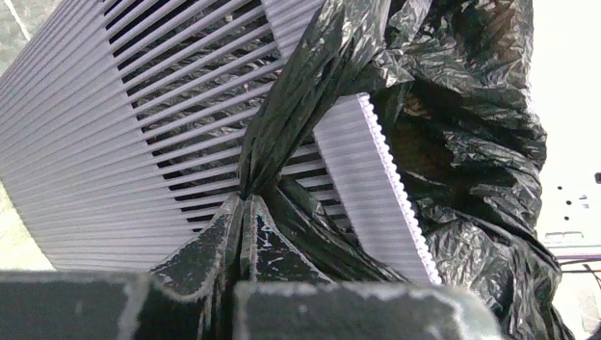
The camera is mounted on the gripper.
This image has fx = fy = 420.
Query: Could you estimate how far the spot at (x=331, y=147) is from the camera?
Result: Approximately 13 cm.
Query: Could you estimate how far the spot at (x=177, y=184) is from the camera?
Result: Approximately 18 cm.
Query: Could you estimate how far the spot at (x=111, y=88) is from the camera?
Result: Approximately 18 cm.
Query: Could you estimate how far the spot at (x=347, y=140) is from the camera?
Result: Approximately 13 cm.
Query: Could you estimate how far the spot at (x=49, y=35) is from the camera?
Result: Approximately 20 cm.
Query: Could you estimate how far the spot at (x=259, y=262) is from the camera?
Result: Approximately 8 cm.
